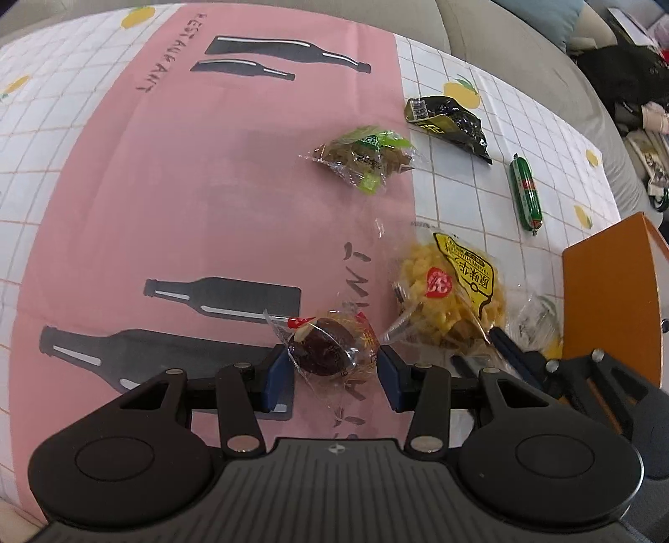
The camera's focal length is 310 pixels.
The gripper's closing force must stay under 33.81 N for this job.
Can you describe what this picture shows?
A black gripper reaches over a cloth with bottle prints, where several packaged snacks are lying, with a sofa and an orange-brown box nearby.
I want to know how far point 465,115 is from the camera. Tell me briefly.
Looks like 25.8 centimeters.
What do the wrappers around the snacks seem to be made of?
Clear plastic
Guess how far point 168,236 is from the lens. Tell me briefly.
I'd say 18.1 centimeters.
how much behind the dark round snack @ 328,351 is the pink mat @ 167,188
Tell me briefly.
Estimated 5.2 centimeters.
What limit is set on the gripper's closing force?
33.81 N
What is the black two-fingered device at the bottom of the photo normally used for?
Gripping and picking up objects
